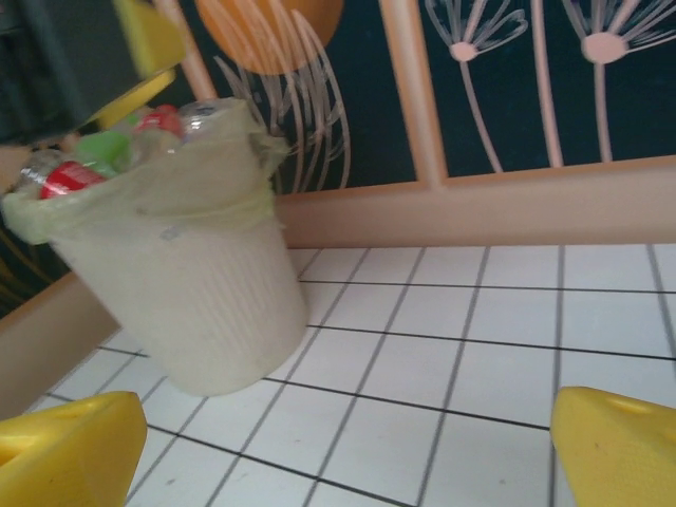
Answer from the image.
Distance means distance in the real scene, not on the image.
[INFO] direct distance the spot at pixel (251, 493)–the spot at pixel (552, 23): 0.588 m
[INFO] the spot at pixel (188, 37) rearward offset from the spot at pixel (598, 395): 0.563 m
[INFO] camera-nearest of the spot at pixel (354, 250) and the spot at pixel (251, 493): the spot at pixel (251, 493)
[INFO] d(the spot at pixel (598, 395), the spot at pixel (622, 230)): 0.574 m
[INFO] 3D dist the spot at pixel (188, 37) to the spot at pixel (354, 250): 0.432 m
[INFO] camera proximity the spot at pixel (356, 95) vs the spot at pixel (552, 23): the spot at pixel (552, 23)
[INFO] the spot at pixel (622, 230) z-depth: 0.549 m
